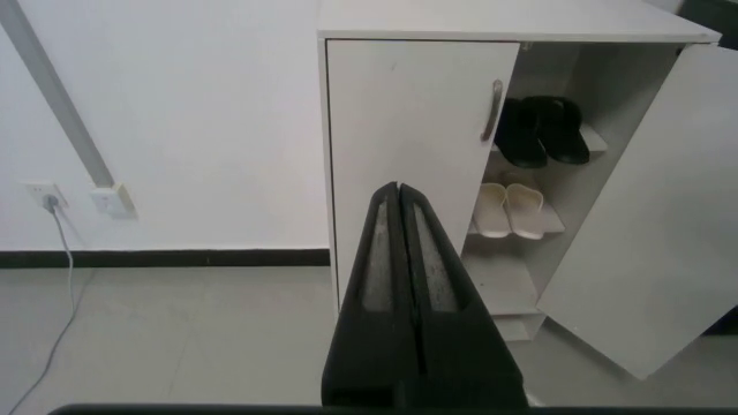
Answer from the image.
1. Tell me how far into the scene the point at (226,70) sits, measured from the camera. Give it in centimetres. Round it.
about 85cm
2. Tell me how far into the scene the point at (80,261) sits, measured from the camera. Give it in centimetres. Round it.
about 123cm
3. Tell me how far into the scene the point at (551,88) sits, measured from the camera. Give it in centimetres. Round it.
about 91cm
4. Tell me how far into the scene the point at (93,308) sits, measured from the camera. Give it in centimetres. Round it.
about 115cm
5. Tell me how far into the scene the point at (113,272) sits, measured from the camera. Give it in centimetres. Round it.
about 123cm
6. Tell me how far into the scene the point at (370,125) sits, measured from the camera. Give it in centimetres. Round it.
about 60cm
